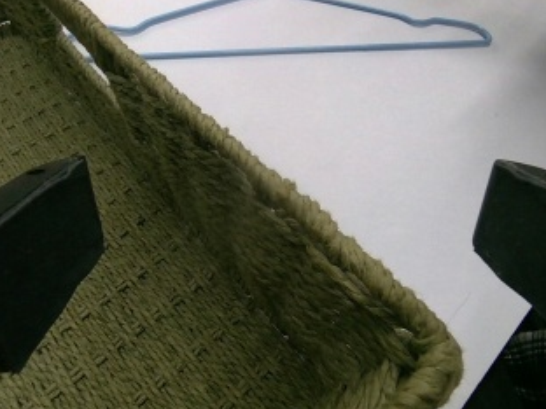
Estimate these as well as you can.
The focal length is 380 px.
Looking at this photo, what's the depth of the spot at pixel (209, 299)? 20.2 cm
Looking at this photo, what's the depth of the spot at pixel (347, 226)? 23.8 cm
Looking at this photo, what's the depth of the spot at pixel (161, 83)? 12.1 cm
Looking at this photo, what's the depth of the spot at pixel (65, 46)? 21.0 cm
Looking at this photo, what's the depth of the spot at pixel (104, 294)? 19.8 cm
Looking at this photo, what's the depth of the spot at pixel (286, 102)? 29.6 cm
